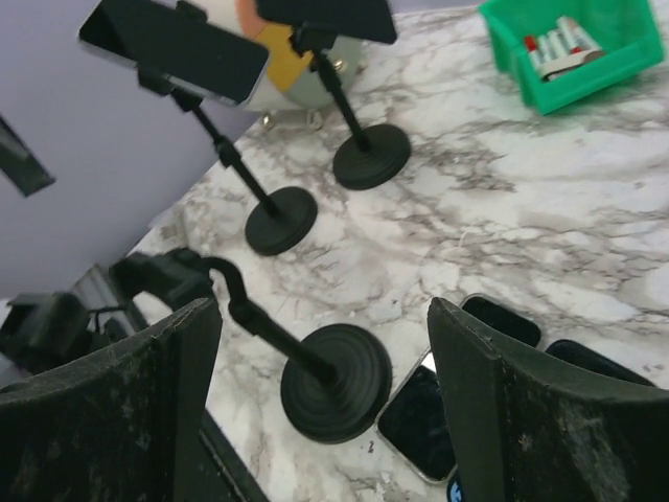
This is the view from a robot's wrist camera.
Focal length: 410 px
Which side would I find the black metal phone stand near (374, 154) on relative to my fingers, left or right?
Right.
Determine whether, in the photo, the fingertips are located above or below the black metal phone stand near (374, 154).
Below.
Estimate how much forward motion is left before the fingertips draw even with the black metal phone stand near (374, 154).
14.2 inches.
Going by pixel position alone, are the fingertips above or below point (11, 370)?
Above.
